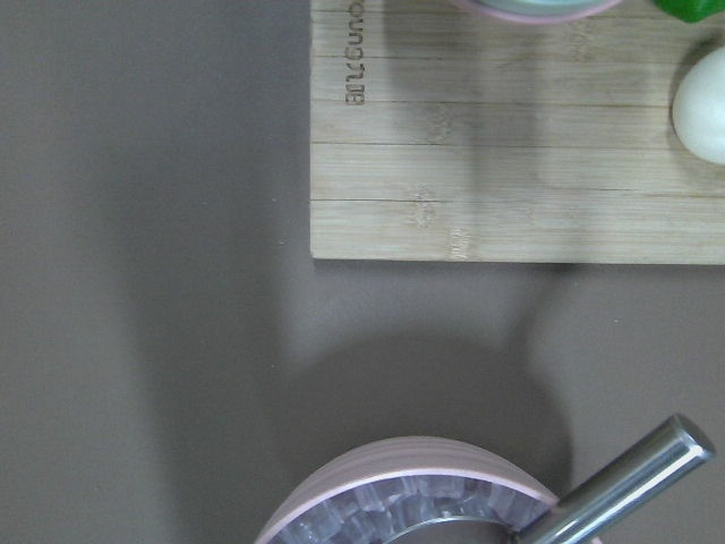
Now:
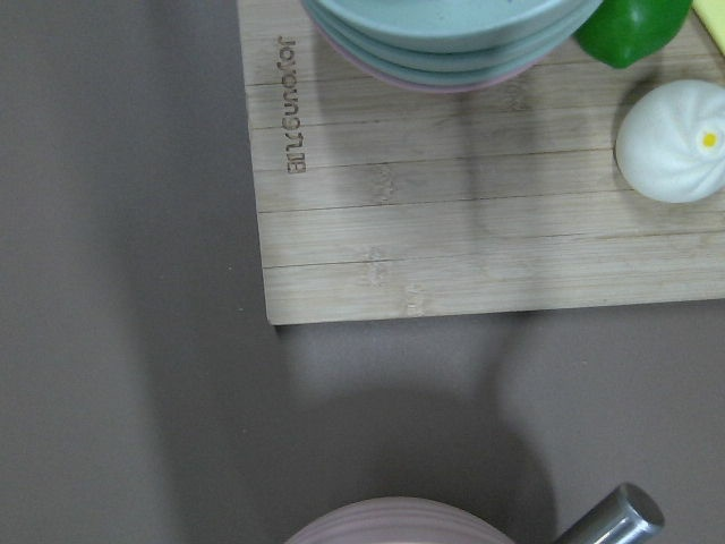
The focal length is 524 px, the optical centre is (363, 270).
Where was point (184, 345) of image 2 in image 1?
[221, 273]
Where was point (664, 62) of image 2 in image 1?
out of view
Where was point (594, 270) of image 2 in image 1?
[638, 227]
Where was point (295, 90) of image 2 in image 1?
[361, 19]
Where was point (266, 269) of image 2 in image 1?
[314, 201]
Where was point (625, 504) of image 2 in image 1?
[681, 431]
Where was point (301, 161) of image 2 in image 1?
[361, 93]
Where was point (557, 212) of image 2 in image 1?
[609, 166]
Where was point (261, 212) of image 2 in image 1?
[314, 142]
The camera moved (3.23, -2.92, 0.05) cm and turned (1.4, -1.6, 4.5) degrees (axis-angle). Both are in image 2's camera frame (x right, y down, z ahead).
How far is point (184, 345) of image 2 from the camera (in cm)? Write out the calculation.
In image 1: (221, 273)
Lens distortion: small
Without the rotation = (221, 273) rotated by (-1.4, 1.6, -4.5) degrees = (238, 296)
Shift in x = 238 − 184 = 54 px
Pixels from centre = 238 − 363 = -125 px
Depth = (focal length × move right − pixels from centre × move ahead) ÷ shift = (524 × 3.23 − (-125) × 0.05) ÷ 54 = (1692.52 − (-6.25)) ÷ 54 = 1698.77 ÷ 54 = 31.5 cm
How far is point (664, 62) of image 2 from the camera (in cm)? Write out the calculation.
In image 1: out of view, so can't triangulate
Estimated depth ≈ 27.2 cm
